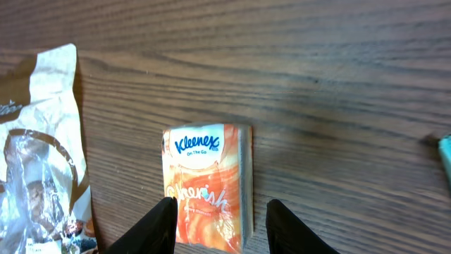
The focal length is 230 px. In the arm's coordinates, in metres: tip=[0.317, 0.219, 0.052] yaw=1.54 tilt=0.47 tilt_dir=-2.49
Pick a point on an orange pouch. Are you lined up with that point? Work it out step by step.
Orange pouch: at (207, 150)
Going straight down, the gripper lands at: (244, 182)
Error right in the image: about -0.021 m
Error up in the image: about 0.018 m
Image right, in the arm's axes = (cos(yaw), sin(yaw)) = (cos(1.54), sin(1.54)) = (0.031, 1.000)
Image up, in the arm's axes = (-sin(yaw), cos(yaw)) = (-1.000, 0.031)
Move = error right * image right + error up * image up = -0.021 * (0.031, 1.000) + 0.018 * (-1.000, 0.031) = (-0.019, -0.020) m
Target = tip + move = (0.317, 0.219) + (-0.019, -0.020) = (0.298, 0.199) m
Length of the move = sqrt((-0.019)^2 + (-0.020)^2) = 0.028 m
Lined up (within 0.02 m)? 0.028 >= 0.02, so no
